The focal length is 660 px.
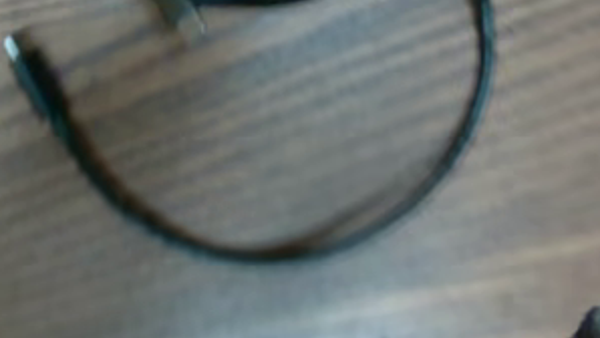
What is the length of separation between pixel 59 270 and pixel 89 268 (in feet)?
0.037

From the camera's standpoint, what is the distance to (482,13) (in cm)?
23.5

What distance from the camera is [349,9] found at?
0.760 ft

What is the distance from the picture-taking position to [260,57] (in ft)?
0.762

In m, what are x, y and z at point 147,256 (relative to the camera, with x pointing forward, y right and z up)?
(0.243, -0.056, -0.032)

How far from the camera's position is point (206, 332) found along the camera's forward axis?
0.252 meters

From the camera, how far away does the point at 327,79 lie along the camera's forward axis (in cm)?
23.7

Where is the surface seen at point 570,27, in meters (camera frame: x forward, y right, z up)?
(0.243, 0.099, 0.052)

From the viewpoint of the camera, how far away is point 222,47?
230 mm

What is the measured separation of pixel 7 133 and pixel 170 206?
0.064m

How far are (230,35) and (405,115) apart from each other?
2.78 inches

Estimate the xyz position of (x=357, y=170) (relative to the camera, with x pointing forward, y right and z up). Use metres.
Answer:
(0.246, 0.021, 0.000)

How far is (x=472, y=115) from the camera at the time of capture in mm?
245

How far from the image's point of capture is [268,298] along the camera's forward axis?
0.252 metres

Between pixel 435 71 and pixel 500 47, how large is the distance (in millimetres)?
25

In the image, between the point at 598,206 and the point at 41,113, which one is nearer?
the point at 41,113

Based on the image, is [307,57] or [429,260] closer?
[307,57]

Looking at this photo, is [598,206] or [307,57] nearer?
[307,57]

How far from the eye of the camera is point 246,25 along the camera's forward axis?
0.751 feet

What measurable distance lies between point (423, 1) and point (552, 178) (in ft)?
0.277

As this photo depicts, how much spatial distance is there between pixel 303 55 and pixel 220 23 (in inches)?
1.25
